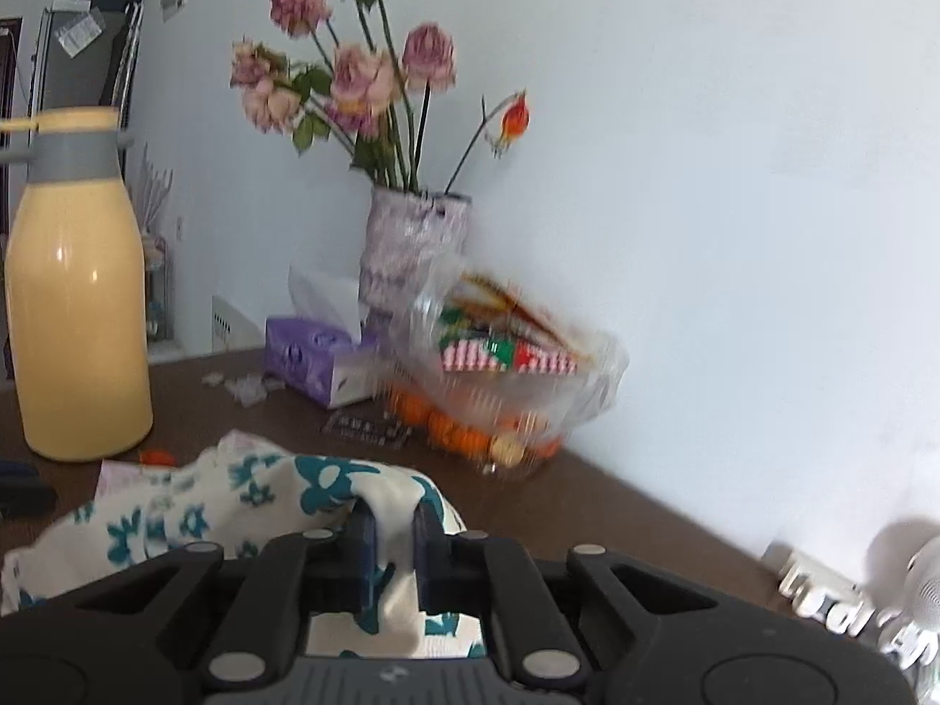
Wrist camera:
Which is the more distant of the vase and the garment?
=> the vase
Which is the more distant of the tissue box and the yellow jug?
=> the tissue box
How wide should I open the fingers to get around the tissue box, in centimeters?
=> ~8.5cm
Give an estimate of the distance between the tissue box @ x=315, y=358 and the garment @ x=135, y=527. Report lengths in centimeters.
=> ~43.2cm
